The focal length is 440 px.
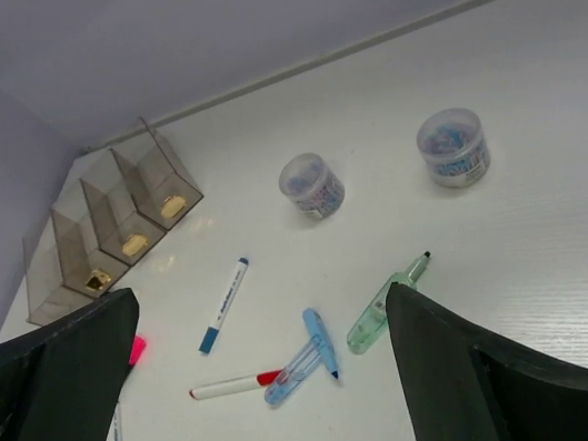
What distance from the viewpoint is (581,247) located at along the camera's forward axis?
1.177ft

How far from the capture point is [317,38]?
684mm

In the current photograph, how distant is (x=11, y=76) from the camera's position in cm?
83.0

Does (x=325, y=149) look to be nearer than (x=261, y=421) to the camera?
No

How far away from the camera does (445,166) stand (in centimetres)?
41.7

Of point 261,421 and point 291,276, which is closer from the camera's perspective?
point 261,421

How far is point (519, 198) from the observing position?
0.405 m

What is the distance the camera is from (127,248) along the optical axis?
623 mm

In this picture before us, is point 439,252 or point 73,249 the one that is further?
point 73,249

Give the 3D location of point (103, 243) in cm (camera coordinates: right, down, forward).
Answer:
(-27.1, 3.3, 61.3)

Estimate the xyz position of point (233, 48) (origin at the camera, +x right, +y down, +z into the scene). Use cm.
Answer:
(-9.8, -27.9, 71.9)

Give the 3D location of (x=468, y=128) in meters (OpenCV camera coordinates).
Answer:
(0.161, -0.085, 0.414)

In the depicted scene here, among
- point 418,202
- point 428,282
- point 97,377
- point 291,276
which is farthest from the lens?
point 291,276

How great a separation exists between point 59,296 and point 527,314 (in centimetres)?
59.5

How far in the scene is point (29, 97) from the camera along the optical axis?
2.881 feet

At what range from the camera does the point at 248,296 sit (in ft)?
1.684

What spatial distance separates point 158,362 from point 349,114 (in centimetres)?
39.8

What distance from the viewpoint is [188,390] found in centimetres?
49.0

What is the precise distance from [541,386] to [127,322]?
0.366 feet

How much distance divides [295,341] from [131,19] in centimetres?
56.6

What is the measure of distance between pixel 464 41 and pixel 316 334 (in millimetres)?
388

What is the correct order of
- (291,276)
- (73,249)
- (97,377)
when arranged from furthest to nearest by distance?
(73,249)
(291,276)
(97,377)

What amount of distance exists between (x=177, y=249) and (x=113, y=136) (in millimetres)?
462
